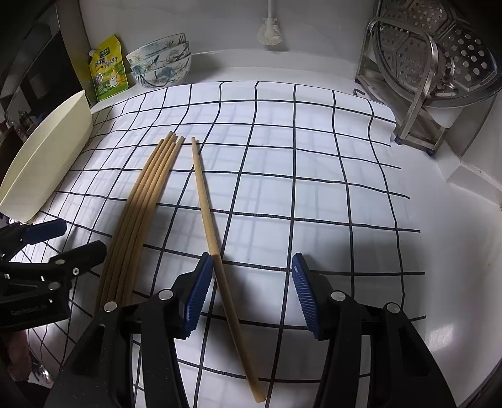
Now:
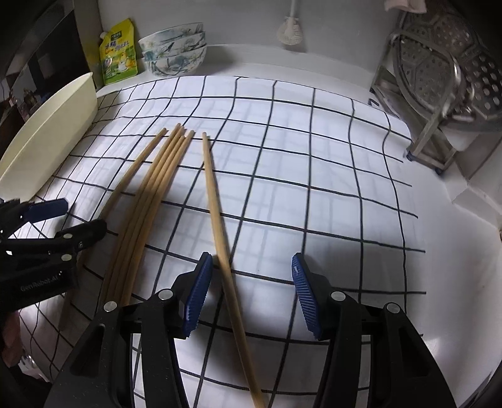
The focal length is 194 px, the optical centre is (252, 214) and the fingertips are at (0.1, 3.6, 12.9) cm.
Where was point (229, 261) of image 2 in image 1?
[220, 252]
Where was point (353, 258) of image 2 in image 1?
[343, 243]
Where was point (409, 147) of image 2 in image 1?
[396, 130]
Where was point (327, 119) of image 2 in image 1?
[311, 112]
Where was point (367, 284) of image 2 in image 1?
[359, 267]
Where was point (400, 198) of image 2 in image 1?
[389, 181]
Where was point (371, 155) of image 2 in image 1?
[357, 142]
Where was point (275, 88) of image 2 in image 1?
[257, 89]
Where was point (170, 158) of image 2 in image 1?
[163, 163]
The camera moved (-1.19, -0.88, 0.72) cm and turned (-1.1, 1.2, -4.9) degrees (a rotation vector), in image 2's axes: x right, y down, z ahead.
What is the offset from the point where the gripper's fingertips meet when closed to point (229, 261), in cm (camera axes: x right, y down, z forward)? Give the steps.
Same point in image 1: (220, 252)
Lens distortion: small
With the camera's turn undone = (220, 252) rotated by (1.1, -1.2, 4.9) degrees = (213, 245)
Disparity in x = 213 - 229 = -16 px
Pixels from centre = 213 - 252 = -39 px
Depth = (focal length · move right - pixels from centre · move ahead) / disparity = (194 · (-1.19) - (-39) · 0.72) / (-16) = (-230.86 - (-28.08)) / (-16) = -202.78 / (-16) = 12.7 cm
Right of the camera = (x - centre x) · depth / focal length = (229 - 252) · 12.7 / 194 = -1.5 cm
Down from the camera = (y - centre y) · depth / focal length = (261 - 214) · 12.7 / 194 = 3.1 cm
Offset = (right, down, depth) - fingertips = (-1.5, 3.1, 12.7) - (0.1, 3.6, 12.9) = (-1.6, -0.5, -0.2) cm
Between the fingers? yes
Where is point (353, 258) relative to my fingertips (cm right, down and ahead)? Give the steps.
Same point in image 1: (343, 243)
Lens distortion: too large to triangulate
Depth ≈ 12.6 cm
Right of the camera ≈ 7.4 cm
Down from the camera ≈ 3.3 cm
Offset = (right, down, depth) - fingertips = (7.4, 3.3, 12.6) - (0.1, 3.6, 12.9) = (7.3, -0.3, -0.3) cm
Between the fingers? no
